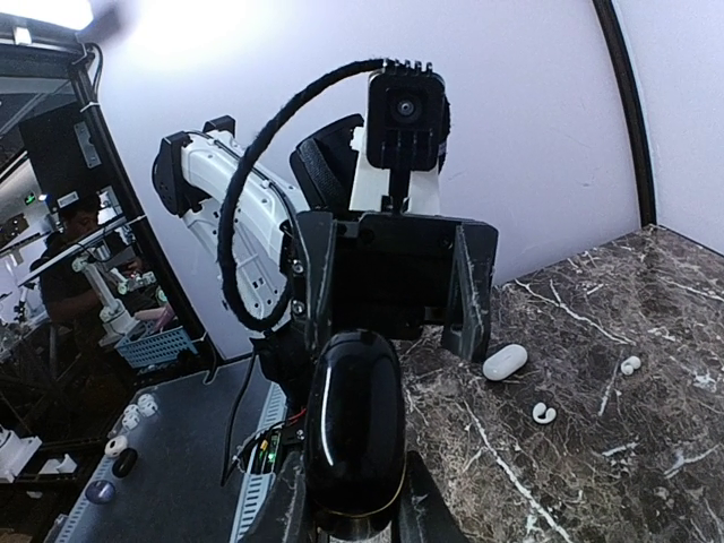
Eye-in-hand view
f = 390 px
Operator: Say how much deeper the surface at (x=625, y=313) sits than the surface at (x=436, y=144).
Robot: 11 inches
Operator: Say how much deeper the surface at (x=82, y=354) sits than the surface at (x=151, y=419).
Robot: 93 inches
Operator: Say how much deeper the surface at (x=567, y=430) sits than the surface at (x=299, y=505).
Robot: 11 inches
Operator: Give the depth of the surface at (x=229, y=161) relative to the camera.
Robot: 15 inches
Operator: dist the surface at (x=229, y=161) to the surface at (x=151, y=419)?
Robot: 23 inches
